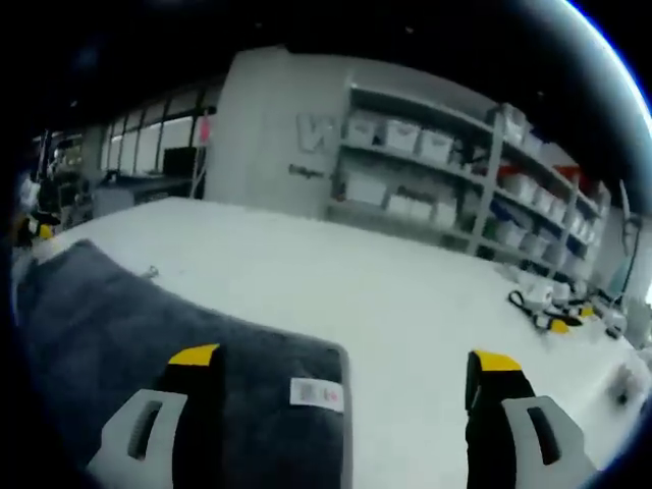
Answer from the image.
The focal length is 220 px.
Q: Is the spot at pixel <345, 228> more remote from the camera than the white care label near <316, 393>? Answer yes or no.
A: yes
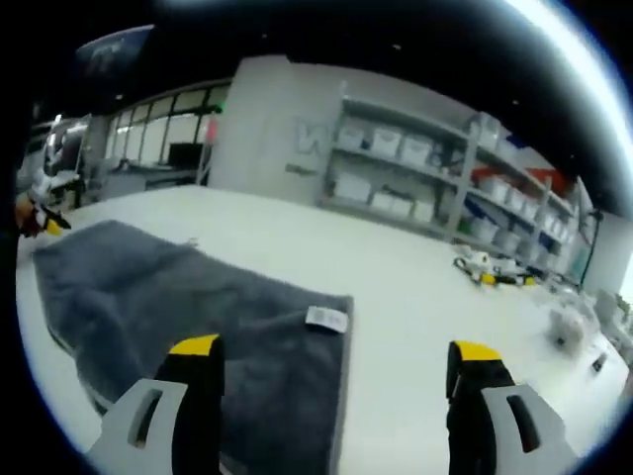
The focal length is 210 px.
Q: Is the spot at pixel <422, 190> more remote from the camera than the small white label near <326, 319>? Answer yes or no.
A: yes
